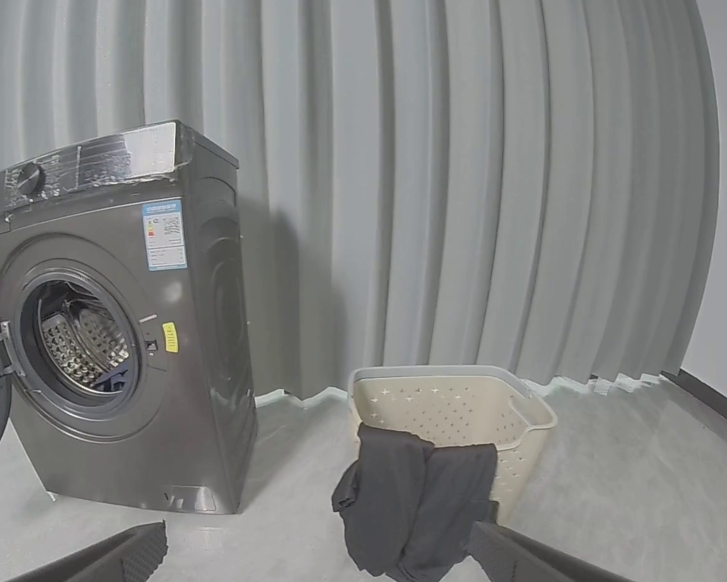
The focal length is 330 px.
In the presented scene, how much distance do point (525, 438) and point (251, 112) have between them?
1.134 meters

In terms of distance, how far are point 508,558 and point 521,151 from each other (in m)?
1.301

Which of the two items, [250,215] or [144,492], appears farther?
[250,215]

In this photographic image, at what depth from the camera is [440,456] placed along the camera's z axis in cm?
47.7

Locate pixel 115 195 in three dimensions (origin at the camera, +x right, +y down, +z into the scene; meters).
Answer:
(-0.389, -0.174, 0.443)

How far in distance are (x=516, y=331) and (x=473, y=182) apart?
0.575 metres

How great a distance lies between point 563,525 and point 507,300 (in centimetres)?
79.8

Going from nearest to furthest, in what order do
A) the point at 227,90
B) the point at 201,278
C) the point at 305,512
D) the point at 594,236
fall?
the point at 201,278 → the point at 305,512 → the point at 227,90 → the point at 594,236

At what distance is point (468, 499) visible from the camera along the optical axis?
1.578 ft

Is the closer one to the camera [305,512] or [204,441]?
[204,441]

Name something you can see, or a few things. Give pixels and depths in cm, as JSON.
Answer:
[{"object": "basket", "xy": [450, 407], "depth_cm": 75.5}, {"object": "machine", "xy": [109, 306], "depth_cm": 48.2}]

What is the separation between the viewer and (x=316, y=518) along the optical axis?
2.153 feet

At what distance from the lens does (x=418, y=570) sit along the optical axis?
0.497 metres

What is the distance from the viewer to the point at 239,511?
2.124 ft

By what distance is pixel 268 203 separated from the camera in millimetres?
1078

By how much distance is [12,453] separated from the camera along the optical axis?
0.643m

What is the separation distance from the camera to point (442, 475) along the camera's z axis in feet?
1.559

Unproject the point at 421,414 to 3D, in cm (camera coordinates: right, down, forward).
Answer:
(14.4, 28.8, 74.9)
